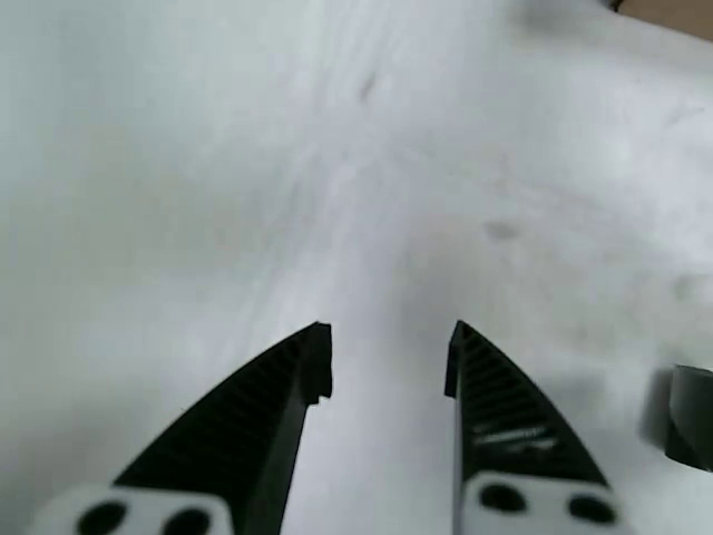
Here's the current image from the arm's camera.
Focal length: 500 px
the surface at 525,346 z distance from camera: 7.7 inches
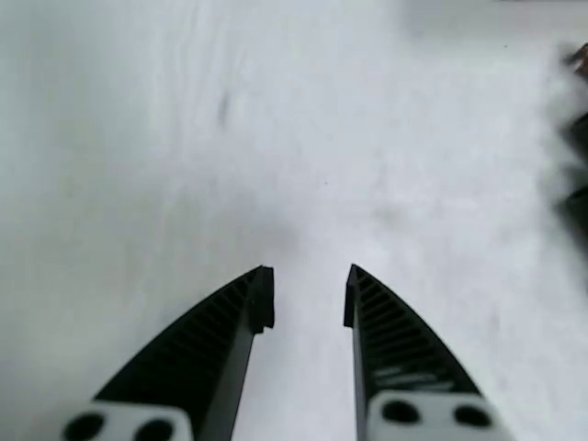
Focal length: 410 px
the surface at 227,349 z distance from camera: 3.8 inches
